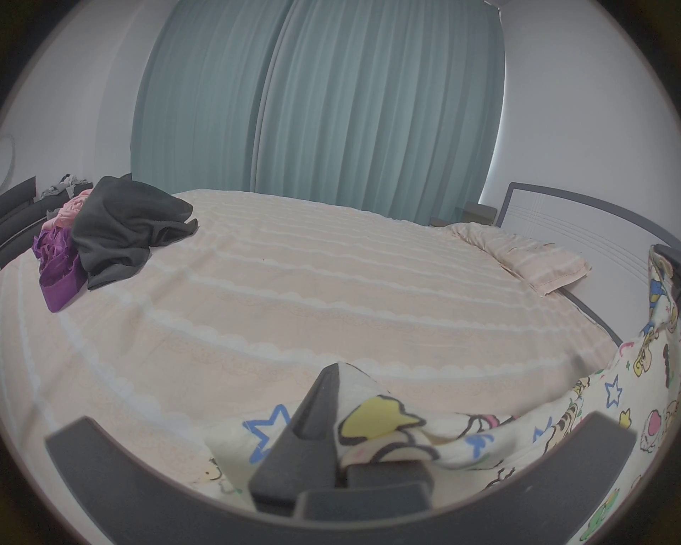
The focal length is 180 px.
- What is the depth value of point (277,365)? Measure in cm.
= 12.8
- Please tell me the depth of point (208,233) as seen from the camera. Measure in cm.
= 33.2
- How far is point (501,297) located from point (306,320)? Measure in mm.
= 400
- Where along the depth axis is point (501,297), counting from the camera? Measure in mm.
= 311
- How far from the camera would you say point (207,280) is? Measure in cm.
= 20.2
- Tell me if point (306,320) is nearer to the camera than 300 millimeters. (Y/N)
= Y
